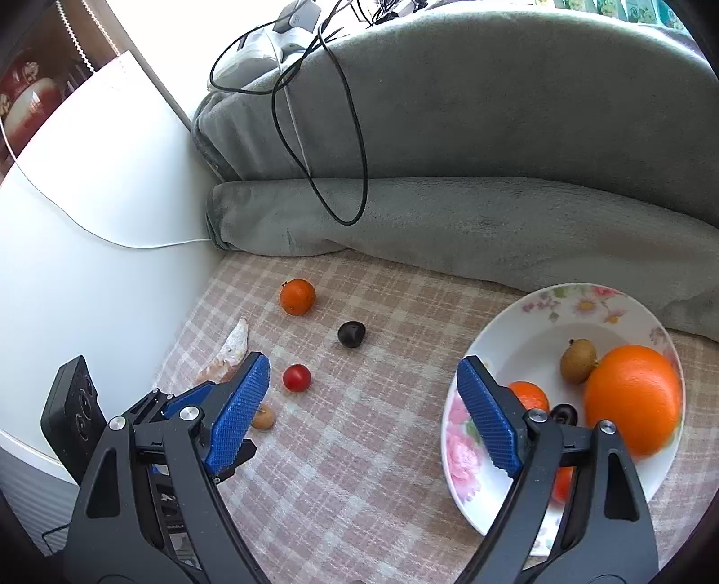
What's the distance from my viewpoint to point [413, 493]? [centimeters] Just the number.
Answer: 15
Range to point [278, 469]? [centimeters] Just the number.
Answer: 19
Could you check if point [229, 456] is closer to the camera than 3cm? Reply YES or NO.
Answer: NO
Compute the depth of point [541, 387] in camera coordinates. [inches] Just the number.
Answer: 6
